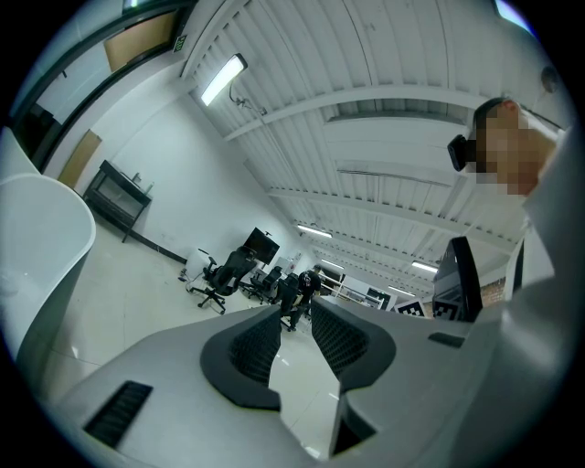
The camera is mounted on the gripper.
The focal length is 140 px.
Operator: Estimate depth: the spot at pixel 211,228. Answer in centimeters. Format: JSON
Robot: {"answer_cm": 288.2}
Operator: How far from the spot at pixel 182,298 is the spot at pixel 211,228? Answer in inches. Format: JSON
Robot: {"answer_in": 68.9}
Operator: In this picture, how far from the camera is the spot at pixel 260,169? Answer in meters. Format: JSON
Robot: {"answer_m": 3.221}
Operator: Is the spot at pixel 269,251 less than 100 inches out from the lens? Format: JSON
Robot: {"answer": false}
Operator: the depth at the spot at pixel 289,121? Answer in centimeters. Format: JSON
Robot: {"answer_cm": 172.0}
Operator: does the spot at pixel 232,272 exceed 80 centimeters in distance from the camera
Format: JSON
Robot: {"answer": true}
